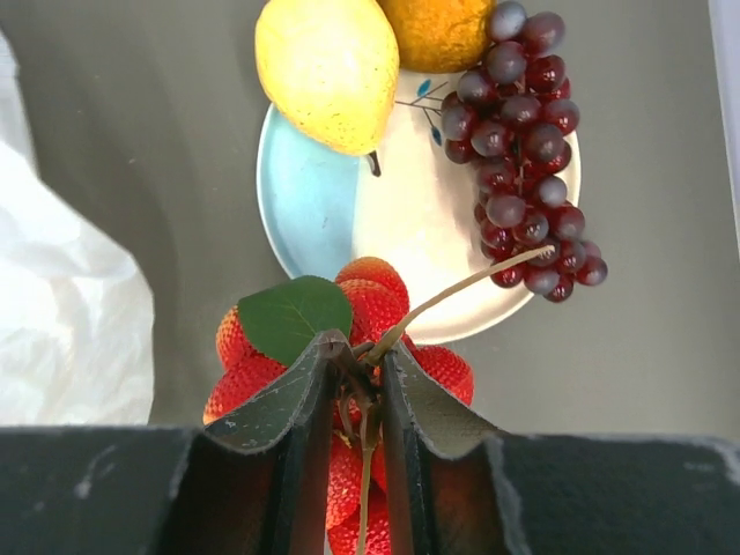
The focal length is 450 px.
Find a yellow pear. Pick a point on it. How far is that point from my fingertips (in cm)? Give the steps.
Where the fingertips would meet: pixel (358, 342), depth ≈ 14.9 cm
Yellow pear: pixel (325, 52), depth ≈ 20.9 cm
Forward = object depth - fingertip depth = 20.9 - 14.9 = 6.0 cm
Right of the fingertips ≈ -1.7 cm
Down from the fingertips ≈ -12.6 cm
Distance = √(forward² + right² + down²) = √(6.0² + (-1.7)² + (-12.6)²) = 14.1 cm
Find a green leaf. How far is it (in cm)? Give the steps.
Pixel: (281, 317)
Edge pixels: (249, 340), (342, 293)
Size in the image = √((342 - 249)² + (340 - 293)²) = 104 px
True size ≈ 3.8 cm
Distance = focal length × true size / size in the image = 450 × 3.8 / 104 = 16.4 cm
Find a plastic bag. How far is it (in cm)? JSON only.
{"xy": [75, 295], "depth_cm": 20.9}
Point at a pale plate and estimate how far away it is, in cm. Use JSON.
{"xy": [327, 213], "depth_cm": 28.5}
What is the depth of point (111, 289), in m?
0.224
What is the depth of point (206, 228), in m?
0.284
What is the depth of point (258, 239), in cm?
28.9
